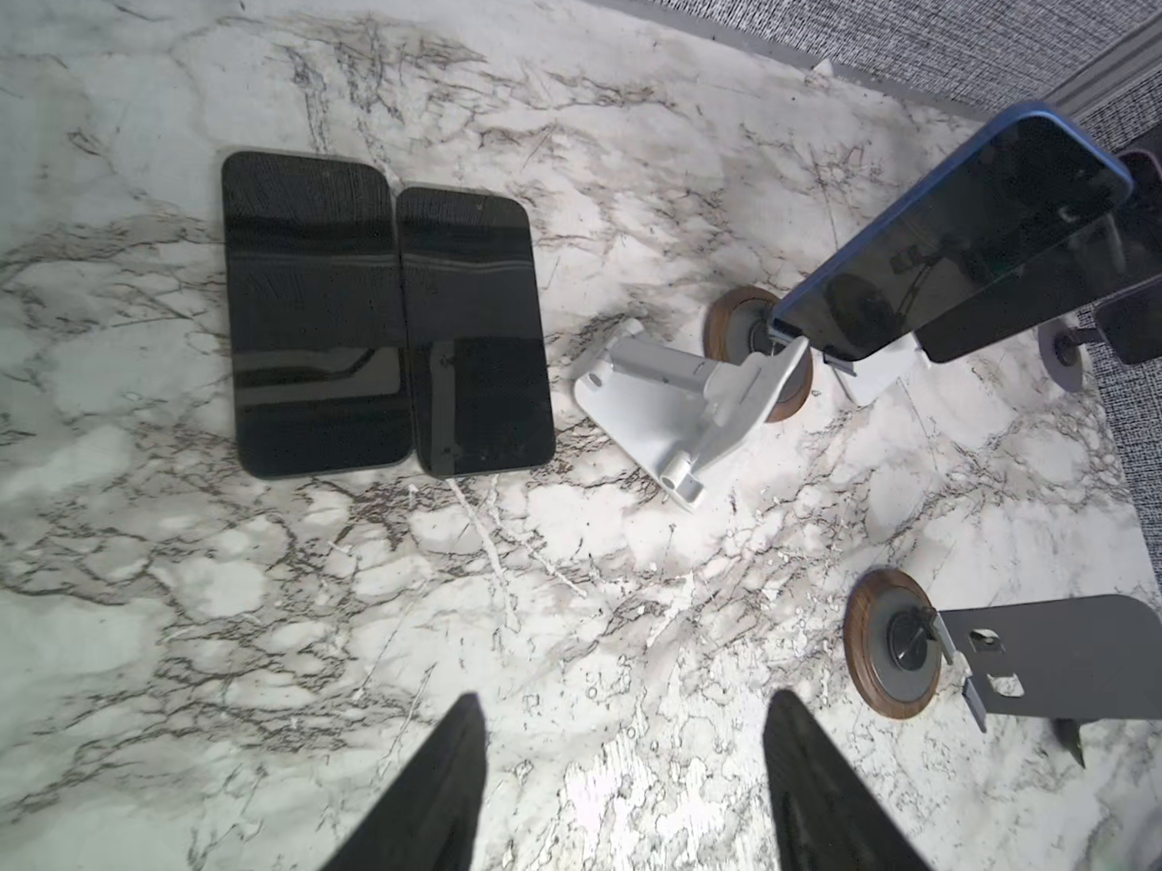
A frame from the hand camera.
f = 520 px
To slip past the black phone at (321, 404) without contact, should the gripper travel along the right or left part of the frame? -> Right
Hit the black phone from its left side, as seen in the image: would it move toward the picture's middle? -> Yes
